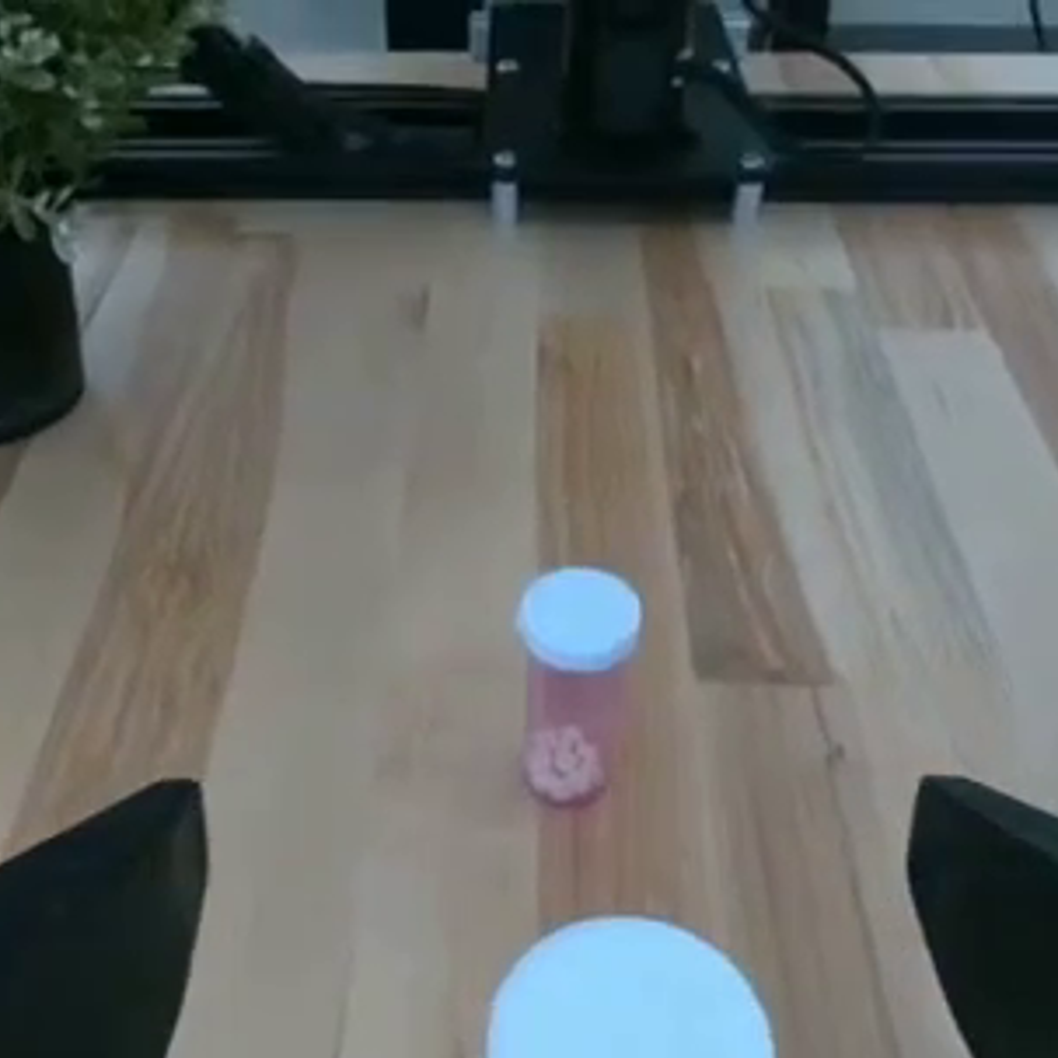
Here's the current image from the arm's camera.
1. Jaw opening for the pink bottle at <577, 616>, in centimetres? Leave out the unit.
2.2
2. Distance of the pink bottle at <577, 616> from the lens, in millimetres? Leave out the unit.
252
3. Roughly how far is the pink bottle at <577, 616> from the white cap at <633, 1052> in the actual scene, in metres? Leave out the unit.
0.102
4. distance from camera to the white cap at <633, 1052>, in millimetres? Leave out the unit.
178
